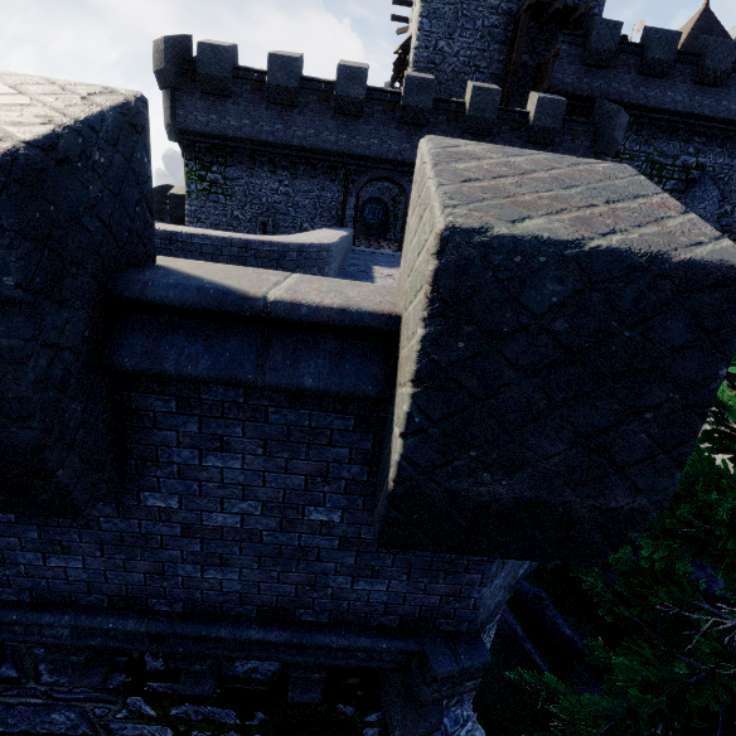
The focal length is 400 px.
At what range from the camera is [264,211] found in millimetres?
20410

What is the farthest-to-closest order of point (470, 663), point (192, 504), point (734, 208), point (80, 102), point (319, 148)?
point (734, 208) > point (319, 148) > point (470, 663) > point (192, 504) > point (80, 102)

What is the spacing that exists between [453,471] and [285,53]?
2156 centimetres

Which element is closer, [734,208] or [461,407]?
[461,407]

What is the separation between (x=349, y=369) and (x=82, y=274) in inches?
56.0

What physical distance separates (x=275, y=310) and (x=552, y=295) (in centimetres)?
140

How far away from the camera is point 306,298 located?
7.49 ft

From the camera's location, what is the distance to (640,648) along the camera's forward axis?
6973 mm

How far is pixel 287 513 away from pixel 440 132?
804 inches

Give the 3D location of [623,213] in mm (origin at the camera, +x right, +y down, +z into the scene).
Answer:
(1175, -710, 1841)

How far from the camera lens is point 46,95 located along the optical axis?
2.09 m

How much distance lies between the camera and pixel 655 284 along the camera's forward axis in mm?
1583

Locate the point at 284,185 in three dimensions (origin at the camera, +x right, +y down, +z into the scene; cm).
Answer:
(-416, -904, 2002)

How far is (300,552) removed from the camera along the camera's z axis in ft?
9.58

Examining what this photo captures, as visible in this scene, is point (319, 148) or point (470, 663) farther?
point (319, 148)

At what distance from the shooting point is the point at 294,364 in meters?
2.29

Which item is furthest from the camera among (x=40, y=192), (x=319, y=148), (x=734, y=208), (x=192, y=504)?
(x=734, y=208)

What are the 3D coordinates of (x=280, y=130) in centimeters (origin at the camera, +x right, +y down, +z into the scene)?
(-408, -1106, 1875)

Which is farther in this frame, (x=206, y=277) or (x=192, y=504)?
(x=192, y=504)

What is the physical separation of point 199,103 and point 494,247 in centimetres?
2200

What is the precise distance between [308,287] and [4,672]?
4852mm

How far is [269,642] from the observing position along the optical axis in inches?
120

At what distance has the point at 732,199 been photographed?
22.9 metres
